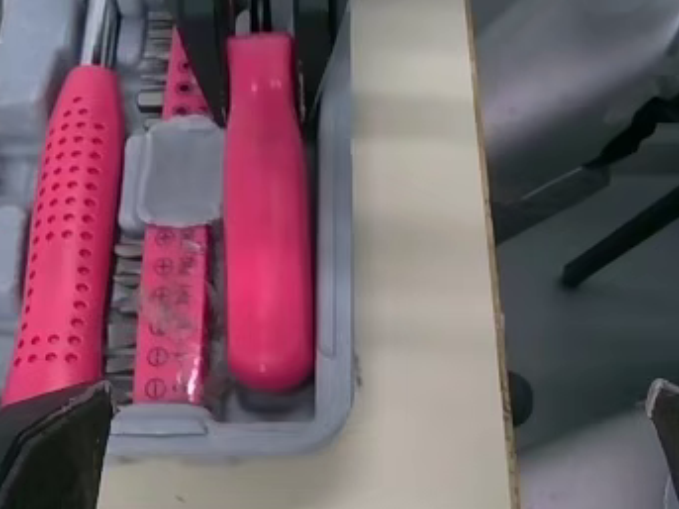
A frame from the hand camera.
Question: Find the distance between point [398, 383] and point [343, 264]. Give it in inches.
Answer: 1.3 inches

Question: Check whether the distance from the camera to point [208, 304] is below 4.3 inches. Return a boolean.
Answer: False

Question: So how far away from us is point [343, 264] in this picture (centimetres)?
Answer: 19.0 centimetres

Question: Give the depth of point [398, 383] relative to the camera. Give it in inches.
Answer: 7.7 inches

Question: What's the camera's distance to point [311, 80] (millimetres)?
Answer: 206 millimetres

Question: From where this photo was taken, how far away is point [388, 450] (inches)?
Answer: 7.4 inches

